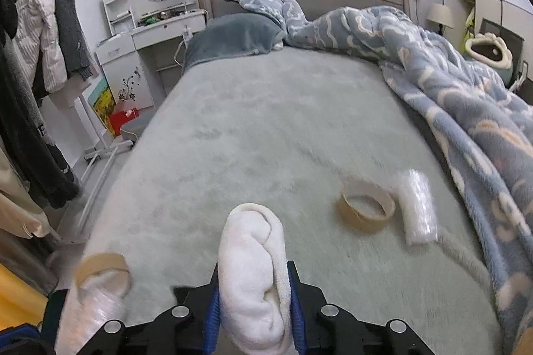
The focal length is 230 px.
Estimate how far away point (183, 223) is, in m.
0.216
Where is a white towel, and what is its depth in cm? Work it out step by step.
Pixel: (252, 256)
Endpoints: (219, 283), (288, 279)
Span in pixels = sqrt((288 - 219)^2 + (283 - 279)^2) = 69 px
Real span ≈ 2.9 cm
Distance from the camera = focal length * real span / span in pixels = 230 * 2.9 / 69 = 9.7 cm
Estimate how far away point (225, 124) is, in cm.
33.7
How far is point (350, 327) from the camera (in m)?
0.066
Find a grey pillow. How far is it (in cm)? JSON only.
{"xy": [233, 35], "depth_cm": 71.2}
